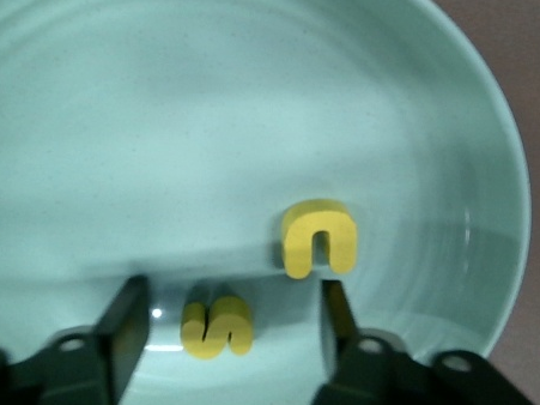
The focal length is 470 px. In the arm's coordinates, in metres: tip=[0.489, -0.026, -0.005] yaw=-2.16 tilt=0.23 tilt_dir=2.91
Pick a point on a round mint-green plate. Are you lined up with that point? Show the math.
Round mint-green plate: pixel (122, 80)
Where the gripper would land: (237, 302)
Error right in the image ≈ -0.029 m
Error up in the image ≈ 0.082 m
Image right, in the arm's axes = (cos(yaw), sin(yaw)) = (cos(-2.16), sin(-2.16)) = (-0.556, -0.831)
Image up, in the arm's axes = (-sin(yaw), cos(yaw)) = (0.831, -0.556)
Move = error right × image right + error up × image up = -0.029 × (-0.556, -0.831) + 0.082 × (0.831, -0.556) = (0.084, -0.021) m
New position = tip + move = (0.489, -0.026) + (0.084, -0.021) = (0.573, -0.047) m
Distance to move = √(0.084² + (-0.021)²) = 0.087 m
Lined up (within 0.02 m)? 0.087 ≥ 0.02, so no
